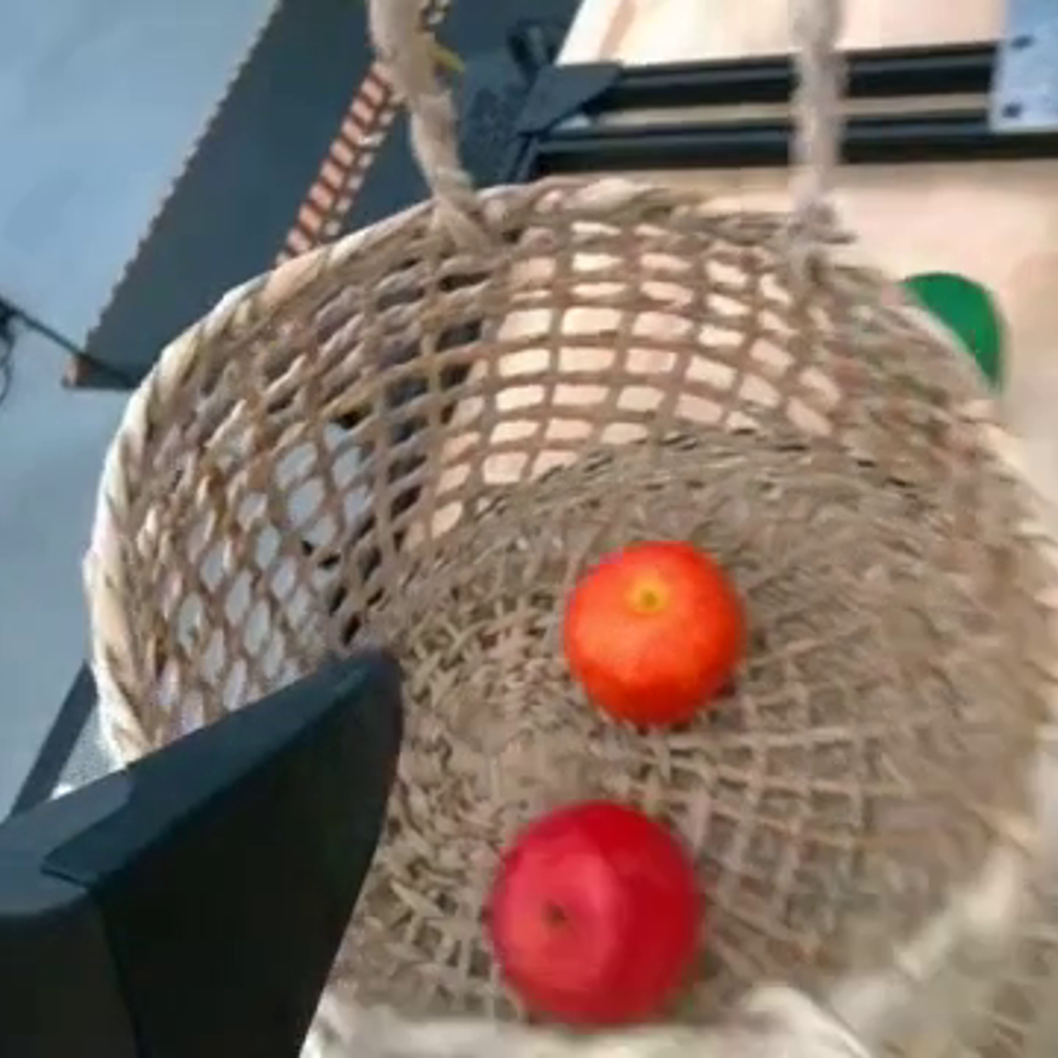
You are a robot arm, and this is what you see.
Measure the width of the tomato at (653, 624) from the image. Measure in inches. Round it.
roughly 3 inches

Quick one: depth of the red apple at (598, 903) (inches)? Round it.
roughly 13 inches

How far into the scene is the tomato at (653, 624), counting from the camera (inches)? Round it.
roughly 15 inches

